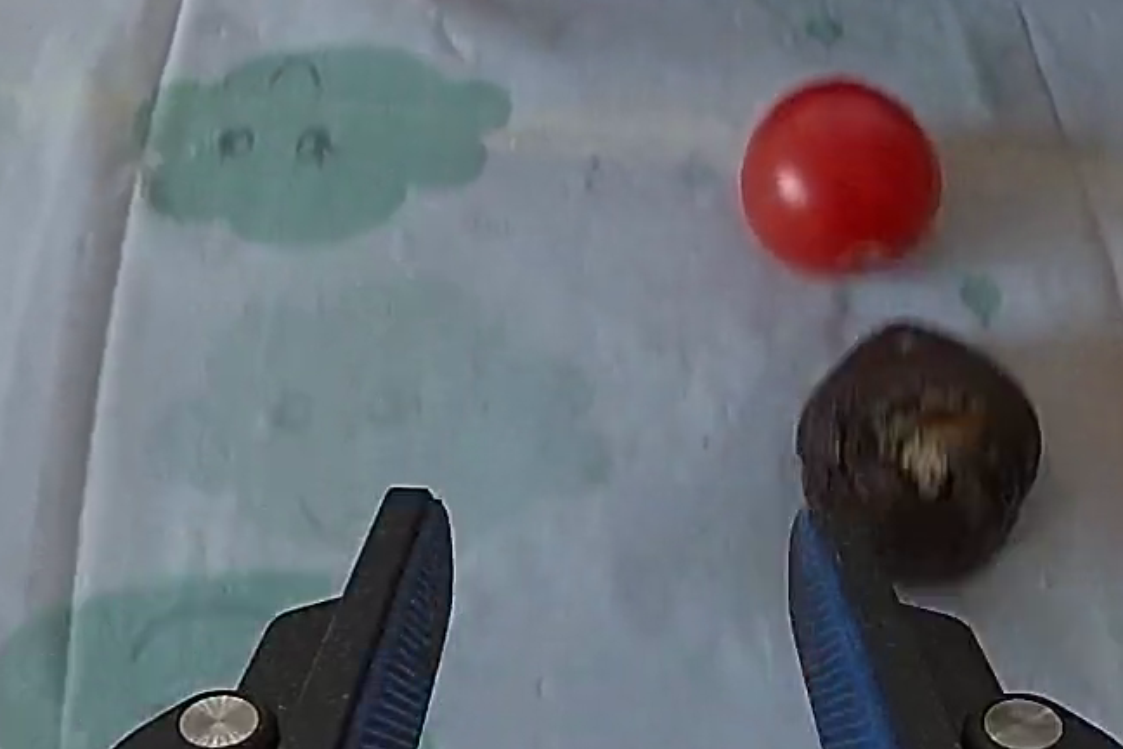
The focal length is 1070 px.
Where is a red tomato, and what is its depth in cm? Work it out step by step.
Position in the image: (844, 182)
Edges: (740, 176), (940, 176)
Size in pixels = 940 - 740 = 200 px
True size ≈ 3.0 cm
Distance = focal length × true size / size in pixels = 1070 × 3.0 / 200 = 16.1 cm
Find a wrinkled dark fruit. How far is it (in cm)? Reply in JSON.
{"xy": [921, 448], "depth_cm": 13.1}
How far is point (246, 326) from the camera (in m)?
0.162
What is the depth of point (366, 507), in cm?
14.7
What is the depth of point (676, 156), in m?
0.181
